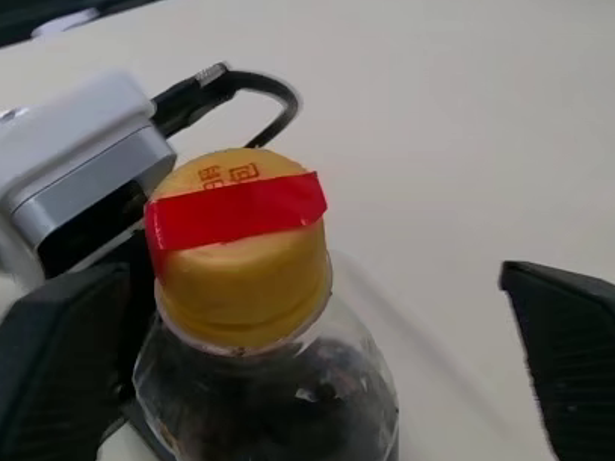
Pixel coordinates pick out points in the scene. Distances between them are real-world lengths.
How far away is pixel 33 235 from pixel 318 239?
75mm

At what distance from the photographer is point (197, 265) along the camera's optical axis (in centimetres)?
9.3

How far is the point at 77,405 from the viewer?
0.075m

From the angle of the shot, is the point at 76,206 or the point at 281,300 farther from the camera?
the point at 76,206

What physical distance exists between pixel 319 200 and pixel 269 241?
0.012 meters

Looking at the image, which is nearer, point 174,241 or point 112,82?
point 174,241

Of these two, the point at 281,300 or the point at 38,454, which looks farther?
the point at 281,300

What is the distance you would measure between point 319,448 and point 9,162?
0.094 meters

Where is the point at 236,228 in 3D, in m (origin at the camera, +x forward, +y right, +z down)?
(0.090, -0.011, 0.000)

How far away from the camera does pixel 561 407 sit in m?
0.090

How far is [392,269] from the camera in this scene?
30.4 cm

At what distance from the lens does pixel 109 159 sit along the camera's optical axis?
142 mm

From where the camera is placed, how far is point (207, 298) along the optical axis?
92 mm

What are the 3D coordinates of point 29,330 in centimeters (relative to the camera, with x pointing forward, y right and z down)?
(7.0, -3.4, 1.2)

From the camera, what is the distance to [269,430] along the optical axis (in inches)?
4.30

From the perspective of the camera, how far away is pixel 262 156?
0.101 m

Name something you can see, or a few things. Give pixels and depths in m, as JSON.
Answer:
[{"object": "yellow cap", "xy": [242, 247], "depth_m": 0.089}]

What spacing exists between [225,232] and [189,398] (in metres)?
0.038
